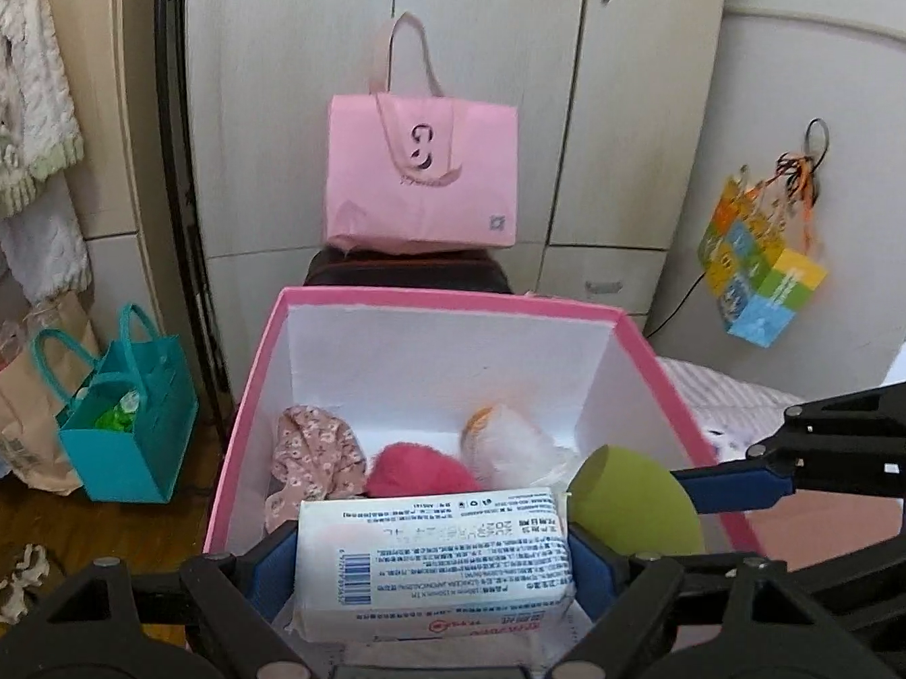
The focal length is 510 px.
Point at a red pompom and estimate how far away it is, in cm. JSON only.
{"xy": [405, 469], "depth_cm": 23.8}
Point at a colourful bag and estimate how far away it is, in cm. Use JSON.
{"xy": [120, 466], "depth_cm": 74.4}
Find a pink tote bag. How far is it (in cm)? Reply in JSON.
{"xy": [420, 171], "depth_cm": 73.5}
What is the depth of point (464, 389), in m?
0.316
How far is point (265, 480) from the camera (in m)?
0.219
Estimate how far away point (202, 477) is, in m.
1.071
